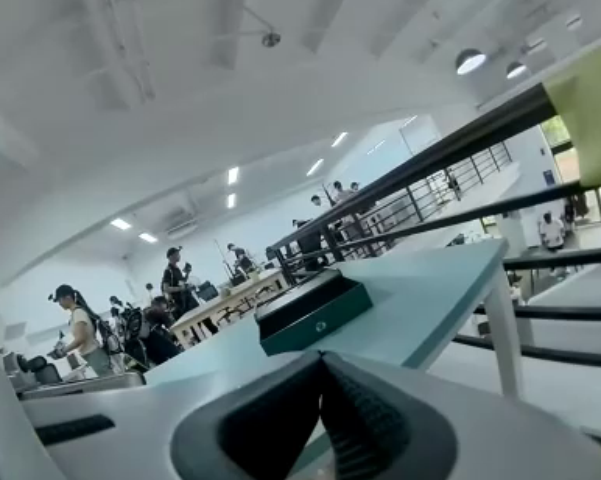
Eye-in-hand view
From where the picture was taken, the point at 229,228 is about 5.6m away.
From where the picture was taken, the point at 200,147 is about 2.7m away.
From where the picture was taken, the point at 140,201 is about 2.5m away.
